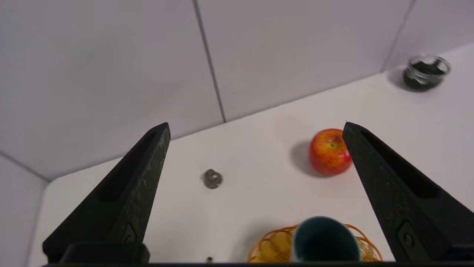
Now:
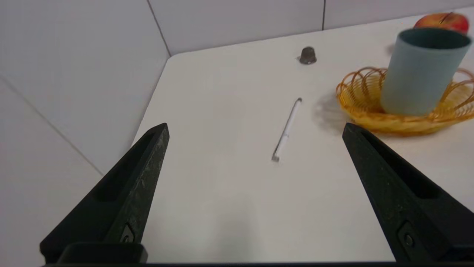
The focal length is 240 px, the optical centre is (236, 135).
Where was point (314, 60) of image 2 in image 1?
[220, 181]
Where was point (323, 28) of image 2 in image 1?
[224, 120]
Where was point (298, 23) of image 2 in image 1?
[196, 125]
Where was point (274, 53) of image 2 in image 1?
[177, 172]
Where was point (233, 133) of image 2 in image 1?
out of view
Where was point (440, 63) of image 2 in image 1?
out of view
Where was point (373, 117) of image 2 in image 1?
out of view
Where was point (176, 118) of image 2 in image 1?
out of view
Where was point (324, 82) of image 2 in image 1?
[234, 219]
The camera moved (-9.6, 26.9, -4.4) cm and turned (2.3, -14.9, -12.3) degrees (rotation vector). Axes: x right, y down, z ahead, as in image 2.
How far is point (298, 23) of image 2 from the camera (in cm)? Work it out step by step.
In image 1: (196, 125)
Lens distortion: small
With the camera's turn undone = (196, 125) rotated by (-2.3, 14.9, 12.3) degrees = (260, 133)
Parallax in y = 133 - 23 = 110 px
Pixels from centre = 133 - 135 = -2 px
Depth = (focal length * move down - pixels from centre * move ahead) / parallax = (240 * 26.9 - (-2) * (-4.4)) / 110 = (6456 - 8.8) / 110 = 6447.2 / 110 = 58.6 cm
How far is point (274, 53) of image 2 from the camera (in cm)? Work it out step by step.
In image 1: (177, 172)
Lens distortion: small
With the camera's turn undone = (177, 172) rotated by (-2.3, 14.9, 12.3) degrees = (233, 174)
Parallax in y = 174 - 53 = 121 px
Pixels from centre = 174 - 135 = 39 px
Depth = (focal length * move down - pixels from centre * move ahead) / parallax = (240 * 26.9 - 39 * (-4.4)) / 121 = (6456 - (-171.6)) / 121 = 6627.6 / 121 = 54.8 cm
